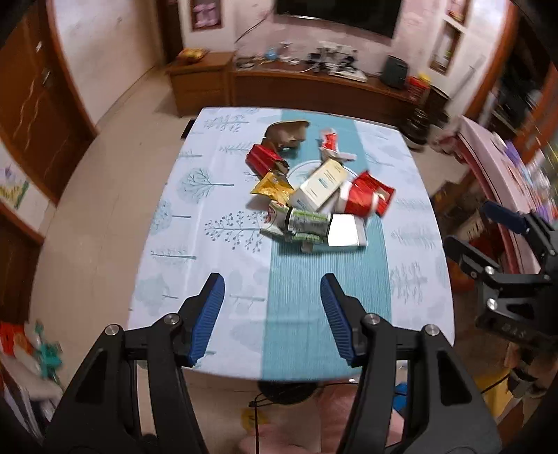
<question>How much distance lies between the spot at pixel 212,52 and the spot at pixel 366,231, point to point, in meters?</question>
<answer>1.851 m.</answer>
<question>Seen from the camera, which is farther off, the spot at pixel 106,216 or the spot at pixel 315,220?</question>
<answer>The spot at pixel 106,216.</answer>
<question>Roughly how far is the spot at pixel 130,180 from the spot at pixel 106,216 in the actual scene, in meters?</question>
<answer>0.302 m.</answer>
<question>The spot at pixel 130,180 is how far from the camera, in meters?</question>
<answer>1.213 m.</answer>
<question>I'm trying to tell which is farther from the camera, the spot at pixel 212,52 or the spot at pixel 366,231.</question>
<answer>The spot at pixel 212,52.</answer>
